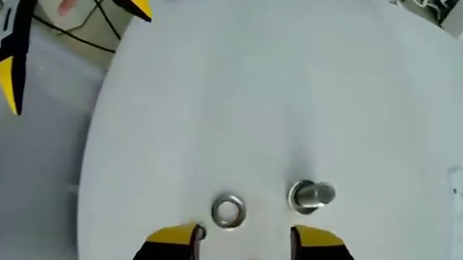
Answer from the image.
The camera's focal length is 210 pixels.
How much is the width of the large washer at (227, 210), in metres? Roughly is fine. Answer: 0.04 metres
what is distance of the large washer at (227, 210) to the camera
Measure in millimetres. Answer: 203 millimetres
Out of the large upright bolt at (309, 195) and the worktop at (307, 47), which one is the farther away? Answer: the worktop
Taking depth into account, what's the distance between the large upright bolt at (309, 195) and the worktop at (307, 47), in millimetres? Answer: 222 millimetres
